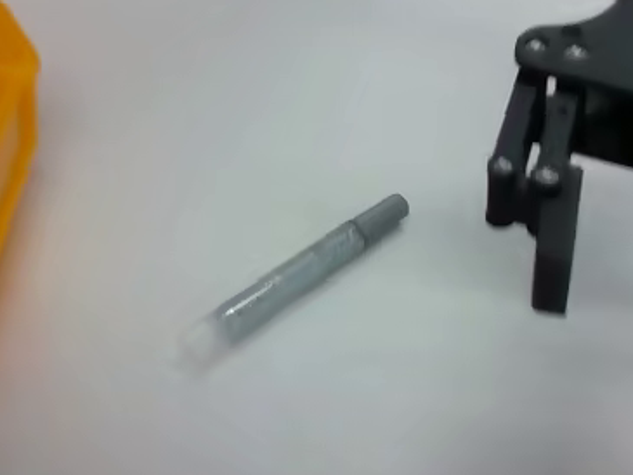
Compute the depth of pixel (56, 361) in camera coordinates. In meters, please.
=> Roughly 0.394 m
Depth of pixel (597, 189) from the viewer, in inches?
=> Roughly 20.1 in
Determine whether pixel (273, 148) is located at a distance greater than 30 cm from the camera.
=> Yes
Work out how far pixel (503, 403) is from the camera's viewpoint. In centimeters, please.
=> Roughly 40.0 cm
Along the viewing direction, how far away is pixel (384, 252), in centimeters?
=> Roughly 46.0 cm
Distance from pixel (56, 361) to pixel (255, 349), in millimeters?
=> Roughly 76 mm
